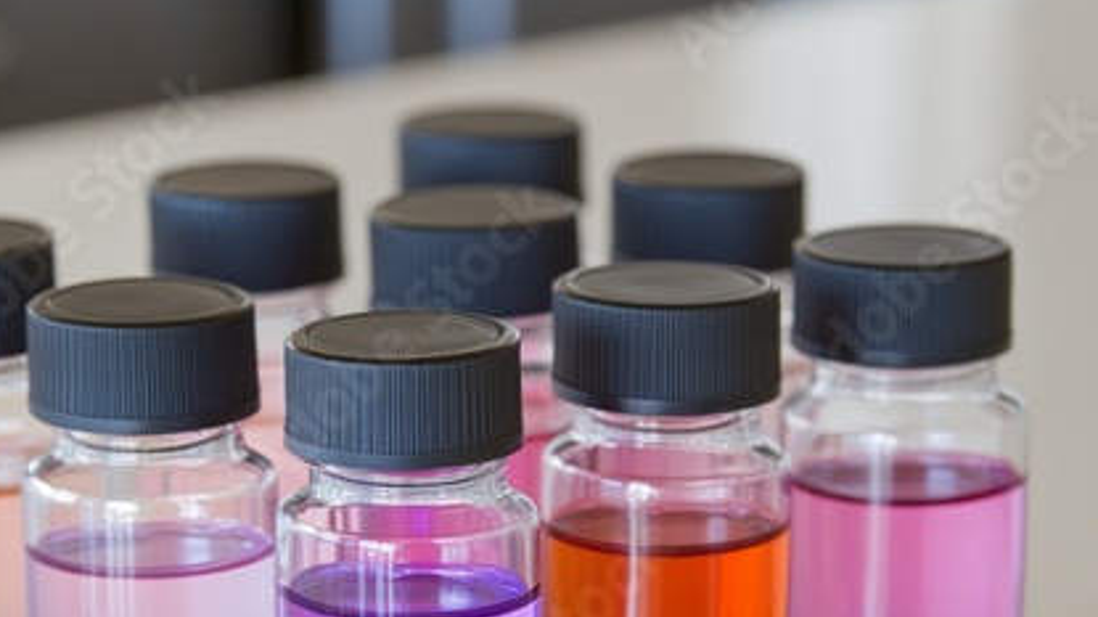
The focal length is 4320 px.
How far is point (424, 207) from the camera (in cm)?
51.3
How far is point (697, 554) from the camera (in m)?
0.47
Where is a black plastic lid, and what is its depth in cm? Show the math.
Location: (403, 390)
Endpoints: (287, 393), (517, 387)
Size in pixels = sqrt((517 - 287)^2 + (393 - 387)^2) = 230 px
Real size: about 2.3 cm
Depth = focal length * real size / size in pixels = 4320 * 2.3 / 230 = 43.2 cm
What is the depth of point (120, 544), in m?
0.48
